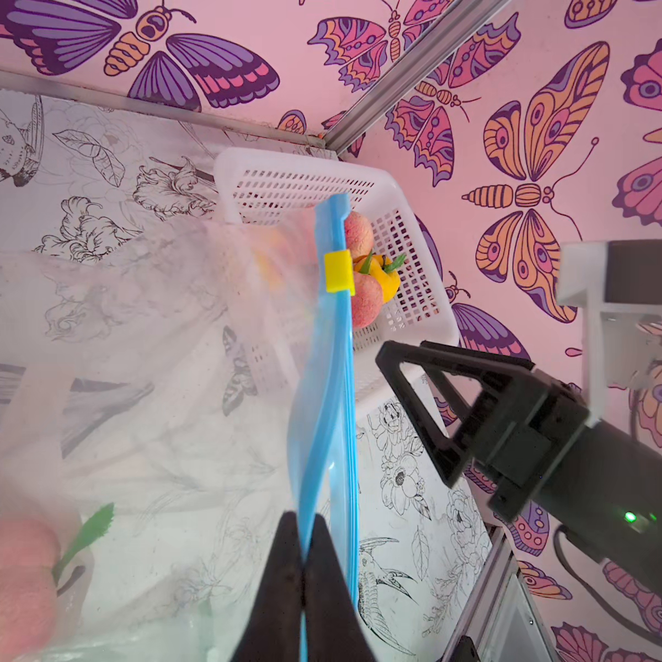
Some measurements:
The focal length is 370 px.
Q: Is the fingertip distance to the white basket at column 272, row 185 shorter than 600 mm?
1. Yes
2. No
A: 1. Yes
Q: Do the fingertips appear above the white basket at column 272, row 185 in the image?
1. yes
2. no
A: 2. no
